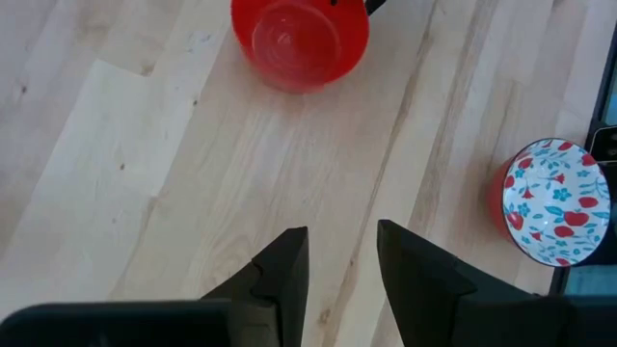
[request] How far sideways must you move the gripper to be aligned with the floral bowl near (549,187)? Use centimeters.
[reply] 24 centimeters to the right
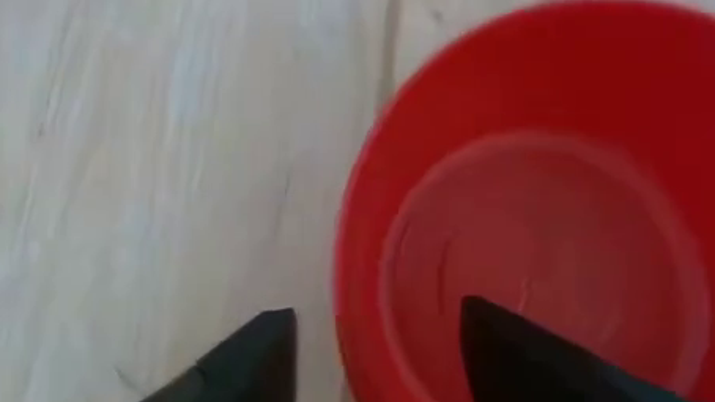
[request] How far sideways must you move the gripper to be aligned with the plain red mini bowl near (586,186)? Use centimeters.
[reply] 6 centimeters to the right
